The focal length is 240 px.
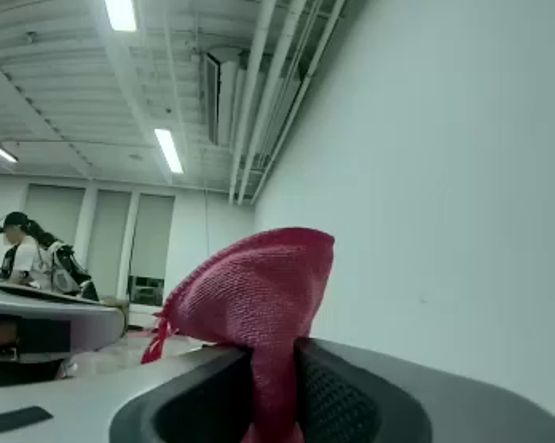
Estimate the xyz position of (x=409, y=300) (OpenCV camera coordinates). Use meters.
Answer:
(0.408, 0.245, 0.675)

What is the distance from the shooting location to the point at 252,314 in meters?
0.096

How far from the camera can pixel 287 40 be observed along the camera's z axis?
1.318 metres

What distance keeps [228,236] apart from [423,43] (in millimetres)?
4244

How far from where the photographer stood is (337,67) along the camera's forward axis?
134.3cm

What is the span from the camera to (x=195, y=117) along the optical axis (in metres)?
2.690

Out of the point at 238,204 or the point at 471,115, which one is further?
the point at 238,204

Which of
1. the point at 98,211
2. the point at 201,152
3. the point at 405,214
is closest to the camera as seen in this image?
the point at 405,214

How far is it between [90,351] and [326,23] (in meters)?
1.895

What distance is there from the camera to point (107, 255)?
13.010ft

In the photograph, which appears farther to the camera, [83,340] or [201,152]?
[201,152]

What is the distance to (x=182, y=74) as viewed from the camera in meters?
2.018

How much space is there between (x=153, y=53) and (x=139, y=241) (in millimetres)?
3439

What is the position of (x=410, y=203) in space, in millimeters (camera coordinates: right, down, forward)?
(429, -59, 718)

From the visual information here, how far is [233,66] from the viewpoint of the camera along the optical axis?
169.6cm

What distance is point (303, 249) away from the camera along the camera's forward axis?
0.110 m

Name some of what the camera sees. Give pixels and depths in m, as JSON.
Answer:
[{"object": "red cloth", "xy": [246, 295], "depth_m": 0.098}]

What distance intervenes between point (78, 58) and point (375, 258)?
2.931 m
